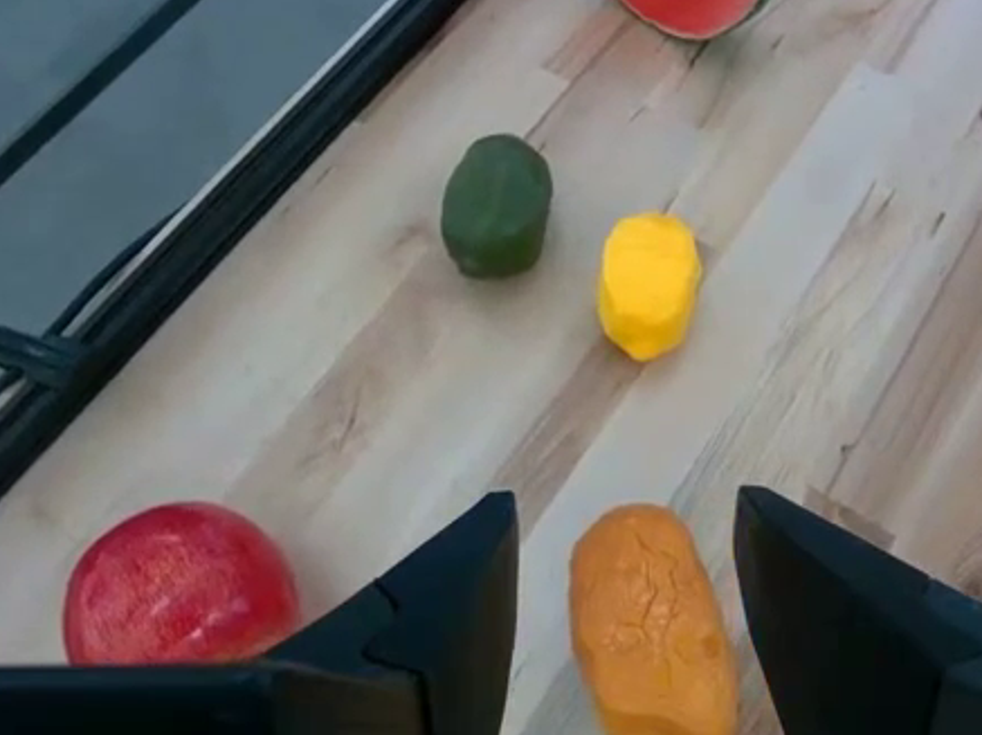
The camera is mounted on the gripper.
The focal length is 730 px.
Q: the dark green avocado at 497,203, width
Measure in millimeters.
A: Approx. 51 millimeters
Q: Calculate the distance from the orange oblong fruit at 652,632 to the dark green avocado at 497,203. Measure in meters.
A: Approx. 0.203 meters
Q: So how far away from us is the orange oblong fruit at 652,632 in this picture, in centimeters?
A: Approx. 25.4 centimeters
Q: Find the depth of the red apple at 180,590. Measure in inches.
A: Approx. 10.1 inches
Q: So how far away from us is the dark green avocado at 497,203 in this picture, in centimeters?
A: Approx. 34.1 centimeters
